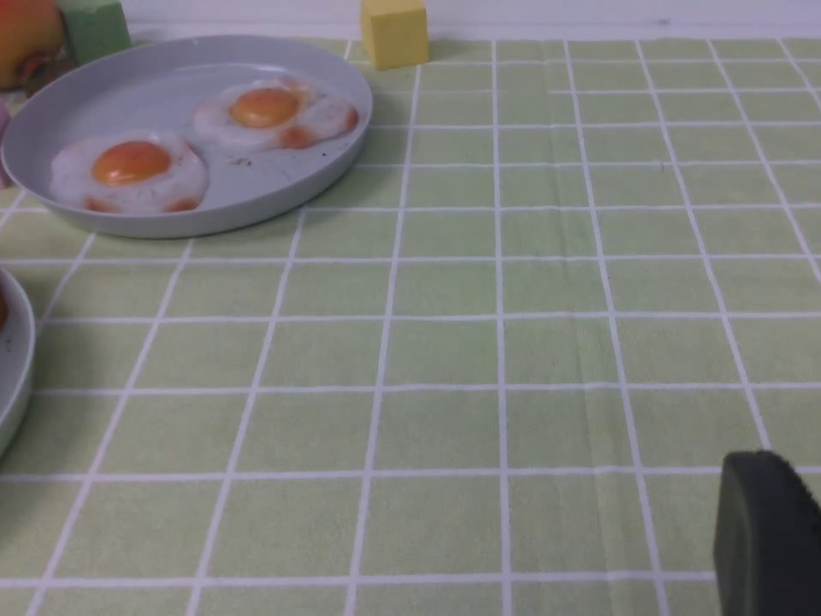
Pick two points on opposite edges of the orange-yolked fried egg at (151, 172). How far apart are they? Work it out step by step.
Actual size ~ 7.7 cm
Opposite edges: (52, 172), (207, 172)
Apparent size = 207 - 52 = 155 px
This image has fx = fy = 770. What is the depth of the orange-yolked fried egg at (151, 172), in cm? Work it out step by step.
Depth = focal length * actual size / apparent size = 770 * 7.7 / 155 = 38.3 cm
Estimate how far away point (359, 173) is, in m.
0.408
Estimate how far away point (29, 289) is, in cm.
34.1
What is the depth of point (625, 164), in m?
0.416
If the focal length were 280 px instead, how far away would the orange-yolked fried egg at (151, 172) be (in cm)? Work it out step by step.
Depth = focal length * actual size / apparent size = 280 * 7.7 / 155 = 13.9 cm
